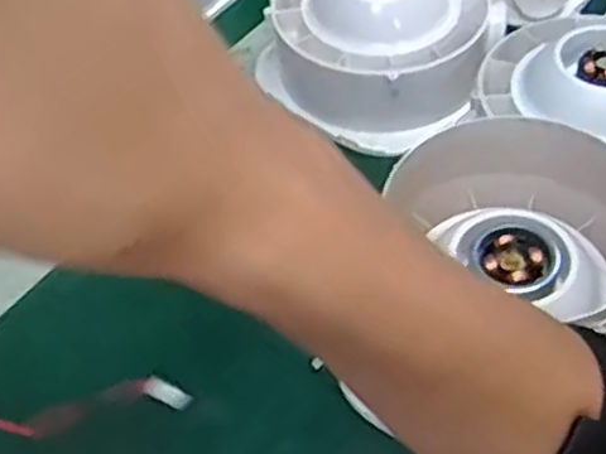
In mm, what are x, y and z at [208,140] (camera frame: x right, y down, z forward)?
(-17, -16, 170)

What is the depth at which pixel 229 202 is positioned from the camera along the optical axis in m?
0.173

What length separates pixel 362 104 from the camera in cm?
51.5

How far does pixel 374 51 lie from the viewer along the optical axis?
505 mm

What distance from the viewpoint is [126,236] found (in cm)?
16.7

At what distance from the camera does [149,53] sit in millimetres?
159

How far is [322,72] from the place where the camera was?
1.695 ft

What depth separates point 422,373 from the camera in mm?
203

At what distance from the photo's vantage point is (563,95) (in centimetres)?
43.8

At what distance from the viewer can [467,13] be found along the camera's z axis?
20.23 inches
